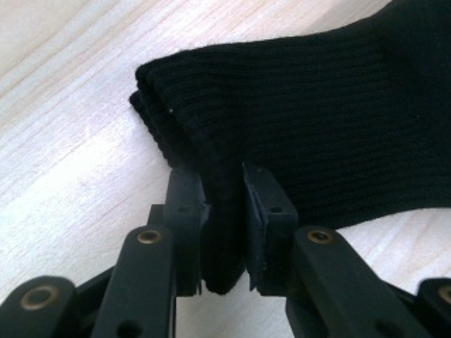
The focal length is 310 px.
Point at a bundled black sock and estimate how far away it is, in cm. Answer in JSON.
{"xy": [347, 106], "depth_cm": 10.2}
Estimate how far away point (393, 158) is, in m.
0.101
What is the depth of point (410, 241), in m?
0.125
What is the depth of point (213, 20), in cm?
12.2
